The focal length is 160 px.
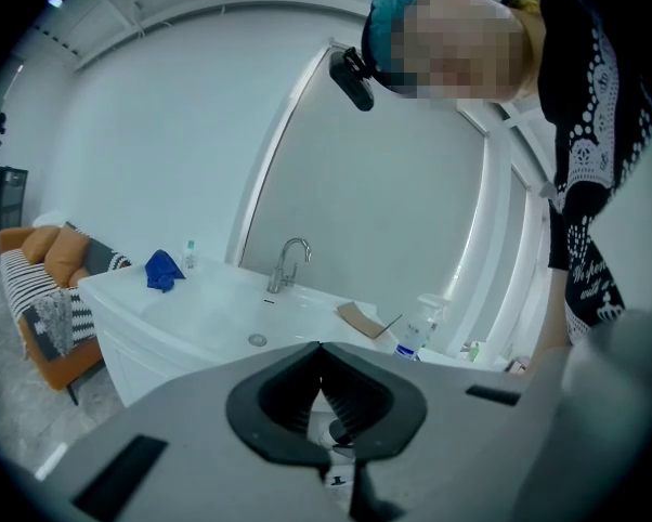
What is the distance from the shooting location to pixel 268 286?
2.202ft

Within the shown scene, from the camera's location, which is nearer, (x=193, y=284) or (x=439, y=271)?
(x=193, y=284)

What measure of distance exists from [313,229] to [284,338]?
0.58 m

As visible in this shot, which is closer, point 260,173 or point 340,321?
point 340,321

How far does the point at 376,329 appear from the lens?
61.0cm

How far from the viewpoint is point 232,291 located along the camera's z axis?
0.57 metres

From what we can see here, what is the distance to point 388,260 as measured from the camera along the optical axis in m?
0.99

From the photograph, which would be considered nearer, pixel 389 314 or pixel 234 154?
pixel 234 154

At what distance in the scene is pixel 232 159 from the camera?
0.61 m

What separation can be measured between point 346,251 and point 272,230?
430 millimetres

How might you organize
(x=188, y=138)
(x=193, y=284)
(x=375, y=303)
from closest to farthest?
(x=193, y=284) → (x=188, y=138) → (x=375, y=303)

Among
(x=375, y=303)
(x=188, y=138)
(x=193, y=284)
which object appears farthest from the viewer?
(x=375, y=303)

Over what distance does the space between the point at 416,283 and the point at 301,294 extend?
81.9cm

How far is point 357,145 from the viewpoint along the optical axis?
2.759 ft

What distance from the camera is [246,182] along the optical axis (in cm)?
64.3

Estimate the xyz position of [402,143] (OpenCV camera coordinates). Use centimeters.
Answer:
(49.9, -76.0, 87.5)

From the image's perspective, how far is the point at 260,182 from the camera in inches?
30.90

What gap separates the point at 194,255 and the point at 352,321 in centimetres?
72.8

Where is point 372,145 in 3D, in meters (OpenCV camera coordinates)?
(0.282, -0.695, 0.852)

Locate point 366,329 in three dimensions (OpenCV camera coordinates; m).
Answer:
(0.162, 0.272, 0.609)

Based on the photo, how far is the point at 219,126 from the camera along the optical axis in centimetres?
56.3

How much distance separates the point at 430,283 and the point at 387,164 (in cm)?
87.2

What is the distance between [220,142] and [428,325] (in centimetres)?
107.4
